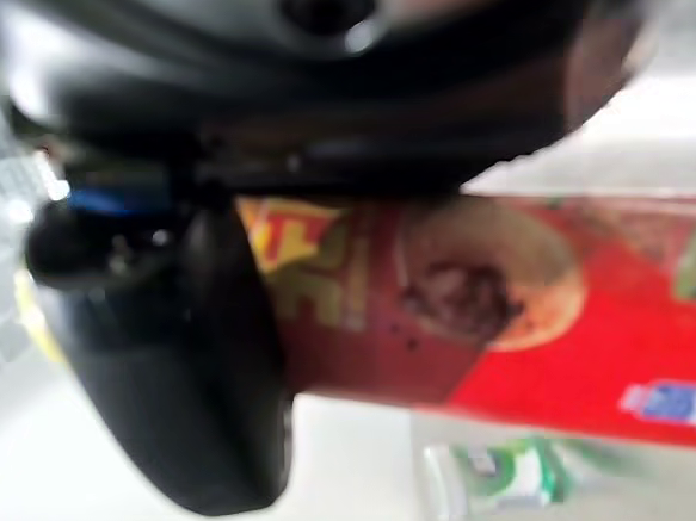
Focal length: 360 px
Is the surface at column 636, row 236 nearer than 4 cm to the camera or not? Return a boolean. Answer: False
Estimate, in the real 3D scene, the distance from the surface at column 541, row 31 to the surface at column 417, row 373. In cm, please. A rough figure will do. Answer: As the crow flies, the surface at column 541, row 31 to the surface at column 417, row 373 is 6 cm.
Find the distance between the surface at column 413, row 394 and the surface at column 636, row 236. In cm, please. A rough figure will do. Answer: As the crow flies, the surface at column 413, row 394 to the surface at column 636, row 236 is 6 cm.
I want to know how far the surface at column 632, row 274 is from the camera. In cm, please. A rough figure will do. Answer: Relative to the camera, the surface at column 632, row 274 sits at a depth of 7 cm.
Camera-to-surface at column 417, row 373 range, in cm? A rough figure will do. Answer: Looking through the camera, the surface at column 417, row 373 is about 7 cm away.
